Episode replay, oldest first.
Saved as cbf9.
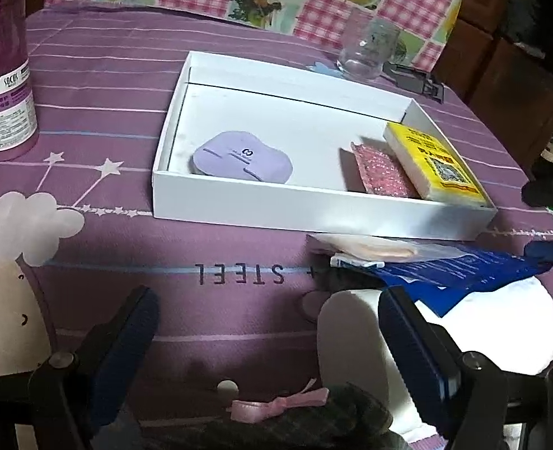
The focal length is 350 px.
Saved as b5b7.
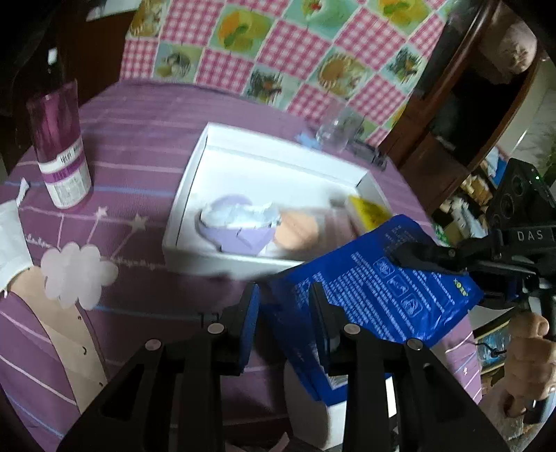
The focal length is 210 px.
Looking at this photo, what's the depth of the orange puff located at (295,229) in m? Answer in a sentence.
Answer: The distance from the camera to the orange puff located at (295,229) comes out to 0.223 meters.
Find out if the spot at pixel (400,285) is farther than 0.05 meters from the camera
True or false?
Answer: True
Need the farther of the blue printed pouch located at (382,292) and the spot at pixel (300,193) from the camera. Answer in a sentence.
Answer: Out of the blue printed pouch located at (382,292) and the spot at pixel (300,193), the one further from the camera is the spot at pixel (300,193).
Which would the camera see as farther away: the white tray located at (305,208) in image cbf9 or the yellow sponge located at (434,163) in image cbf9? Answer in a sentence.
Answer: Looking at the white tray located at (305,208) in image cbf9 and the yellow sponge located at (434,163) in image cbf9, the one further back is the yellow sponge.
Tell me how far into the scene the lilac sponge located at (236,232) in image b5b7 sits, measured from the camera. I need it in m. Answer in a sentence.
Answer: The lilac sponge located at (236,232) in image b5b7 lies at roughly 0.182 meters from the camera.
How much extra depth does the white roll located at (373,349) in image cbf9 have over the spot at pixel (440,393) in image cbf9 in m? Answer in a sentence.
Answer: Behind the spot at pixel (440,393) in image cbf9, at a greater camera distance, sits the white roll located at (373,349) in image cbf9, by 0.057 meters.
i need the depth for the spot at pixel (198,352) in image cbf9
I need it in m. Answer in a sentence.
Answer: Along the camera's viewing axis, the spot at pixel (198,352) in image cbf9 is 0.162 meters out.
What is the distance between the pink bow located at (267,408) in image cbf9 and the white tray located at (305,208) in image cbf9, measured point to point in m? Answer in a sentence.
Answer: The straight-line distance between the pink bow located at (267,408) in image cbf9 and the white tray located at (305,208) in image cbf9 is 0.137 meters.
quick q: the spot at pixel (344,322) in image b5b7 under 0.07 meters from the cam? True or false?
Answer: False
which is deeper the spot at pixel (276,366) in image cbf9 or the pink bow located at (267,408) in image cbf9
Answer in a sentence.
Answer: From the camera's viewpoint, the farther of the spot at pixel (276,366) in image cbf9 and the pink bow located at (267,408) in image cbf9 is the spot at pixel (276,366) in image cbf9.
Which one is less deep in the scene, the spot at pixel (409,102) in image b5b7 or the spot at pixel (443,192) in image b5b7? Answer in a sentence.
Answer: Comparing the spot at pixel (409,102) in image b5b7 with the spot at pixel (443,192) in image b5b7, the nearer to the camera is the spot at pixel (409,102) in image b5b7.
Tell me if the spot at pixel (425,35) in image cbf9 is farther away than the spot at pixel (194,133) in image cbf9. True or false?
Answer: True
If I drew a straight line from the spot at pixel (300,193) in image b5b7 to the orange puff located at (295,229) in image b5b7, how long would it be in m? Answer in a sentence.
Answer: Between the spot at pixel (300,193) in image b5b7 and the orange puff located at (295,229) in image b5b7, the distance is 0.079 meters.
